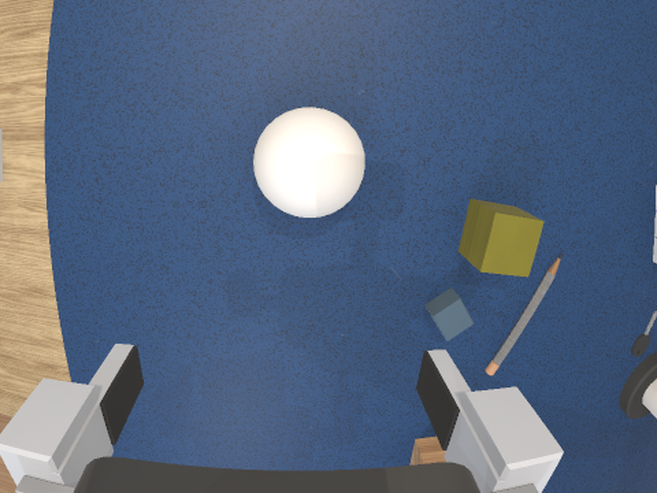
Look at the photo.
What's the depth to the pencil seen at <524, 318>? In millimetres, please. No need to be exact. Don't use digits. three hundred twenty-four millimetres
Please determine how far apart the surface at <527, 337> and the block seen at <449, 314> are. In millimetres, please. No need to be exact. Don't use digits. one hundred seven millimetres
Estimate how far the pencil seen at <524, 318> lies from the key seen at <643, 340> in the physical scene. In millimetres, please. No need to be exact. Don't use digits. one hundred ninety-nine millimetres
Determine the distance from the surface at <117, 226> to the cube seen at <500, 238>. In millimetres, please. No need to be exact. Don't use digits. two hundred seventy-three millimetres
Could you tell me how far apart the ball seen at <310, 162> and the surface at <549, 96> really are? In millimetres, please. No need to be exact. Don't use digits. two hundred six millimetres
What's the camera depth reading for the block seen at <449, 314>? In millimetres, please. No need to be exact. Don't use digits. two hundred ninety-eight millimetres
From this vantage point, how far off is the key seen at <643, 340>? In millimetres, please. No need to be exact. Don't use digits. three hundred sixty-two millimetres
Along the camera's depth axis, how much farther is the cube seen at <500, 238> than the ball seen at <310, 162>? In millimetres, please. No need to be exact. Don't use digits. fifty-one millimetres
